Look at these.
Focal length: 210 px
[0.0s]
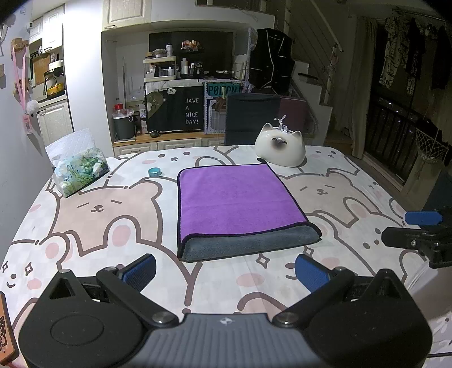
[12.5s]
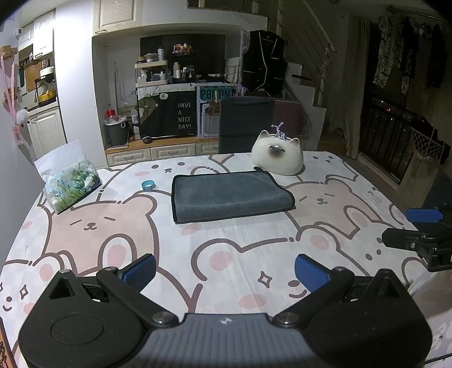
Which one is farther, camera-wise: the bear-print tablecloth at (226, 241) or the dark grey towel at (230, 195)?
The dark grey towel.
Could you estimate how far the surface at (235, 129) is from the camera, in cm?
131.7 cm.
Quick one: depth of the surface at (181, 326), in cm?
5.6 cm.
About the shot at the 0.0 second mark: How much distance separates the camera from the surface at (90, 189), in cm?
53.0 cm.
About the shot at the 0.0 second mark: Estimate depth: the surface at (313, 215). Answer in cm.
49.4 cm.
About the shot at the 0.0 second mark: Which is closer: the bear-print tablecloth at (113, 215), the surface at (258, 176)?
The bear-print tablecloth at (113, 215).
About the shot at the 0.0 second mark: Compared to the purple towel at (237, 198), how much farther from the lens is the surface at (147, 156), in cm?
16.6 cm.
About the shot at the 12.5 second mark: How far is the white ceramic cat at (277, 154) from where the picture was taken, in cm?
62.7 cm.
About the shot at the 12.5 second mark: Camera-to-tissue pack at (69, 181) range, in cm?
47.8 cm.
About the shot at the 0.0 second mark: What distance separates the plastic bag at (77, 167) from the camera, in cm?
50.5 cm.
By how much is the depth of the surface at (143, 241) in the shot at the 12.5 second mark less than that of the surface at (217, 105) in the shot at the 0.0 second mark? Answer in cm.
158.9 cm.
